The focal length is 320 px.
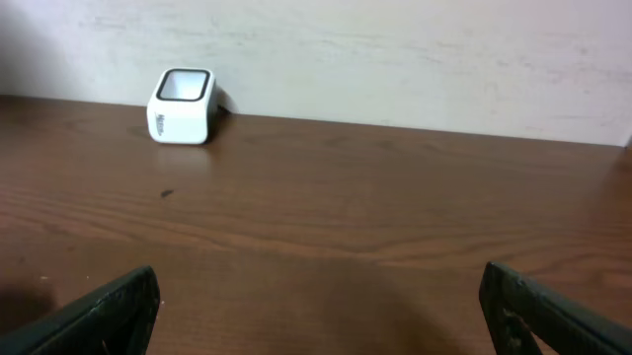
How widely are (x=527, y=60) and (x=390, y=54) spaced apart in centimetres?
22.5

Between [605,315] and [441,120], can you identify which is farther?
[441,120]

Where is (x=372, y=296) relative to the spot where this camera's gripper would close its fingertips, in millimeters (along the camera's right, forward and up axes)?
(52, 185, -71)

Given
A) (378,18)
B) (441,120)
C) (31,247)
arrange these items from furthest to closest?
(441,120) > (378,18) > (31,247)

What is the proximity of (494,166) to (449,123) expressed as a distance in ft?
0.423

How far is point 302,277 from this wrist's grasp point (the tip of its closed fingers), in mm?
207

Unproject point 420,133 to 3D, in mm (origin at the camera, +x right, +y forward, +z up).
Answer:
(194, 580, 77)

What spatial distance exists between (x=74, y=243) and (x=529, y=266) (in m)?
0.453

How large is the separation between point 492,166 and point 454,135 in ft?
0.354

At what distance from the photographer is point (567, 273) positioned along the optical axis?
31.5 cm

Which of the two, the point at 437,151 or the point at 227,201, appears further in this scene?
the point at 437,151

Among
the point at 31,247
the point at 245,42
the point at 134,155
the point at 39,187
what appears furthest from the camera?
the point at 245,42

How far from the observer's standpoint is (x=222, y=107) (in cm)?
60.3

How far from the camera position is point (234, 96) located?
59.0 cm

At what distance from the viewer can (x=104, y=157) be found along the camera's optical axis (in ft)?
1.464

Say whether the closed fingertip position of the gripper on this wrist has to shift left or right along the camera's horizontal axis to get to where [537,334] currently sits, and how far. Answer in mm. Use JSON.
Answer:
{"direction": "right", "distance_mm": 48}

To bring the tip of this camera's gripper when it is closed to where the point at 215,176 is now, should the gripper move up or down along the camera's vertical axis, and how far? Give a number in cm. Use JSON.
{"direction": "up", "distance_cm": 3.5}

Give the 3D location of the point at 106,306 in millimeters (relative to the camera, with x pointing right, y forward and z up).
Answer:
(-51, 78, -32)

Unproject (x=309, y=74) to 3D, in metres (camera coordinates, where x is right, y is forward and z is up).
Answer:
(-0.006, 0.560, 0.178)

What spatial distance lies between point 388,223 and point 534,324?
0.299m

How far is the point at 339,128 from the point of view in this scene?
1.886ft

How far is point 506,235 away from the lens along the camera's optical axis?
0.359 metres

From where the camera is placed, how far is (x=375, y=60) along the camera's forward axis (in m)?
0.539

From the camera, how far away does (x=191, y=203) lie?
1.221 feet

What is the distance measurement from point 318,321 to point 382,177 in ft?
0.793

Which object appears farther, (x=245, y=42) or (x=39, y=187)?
(x=245, y=42)

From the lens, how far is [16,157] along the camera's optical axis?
1.419 ft
